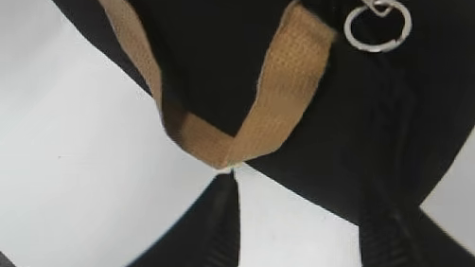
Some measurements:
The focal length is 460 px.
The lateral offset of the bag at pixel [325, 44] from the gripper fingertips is 1.1 cm to the right.
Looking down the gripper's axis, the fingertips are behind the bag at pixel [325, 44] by 7.6 cm.
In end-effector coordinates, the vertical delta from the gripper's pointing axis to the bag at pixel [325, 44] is 2.2 cm up.
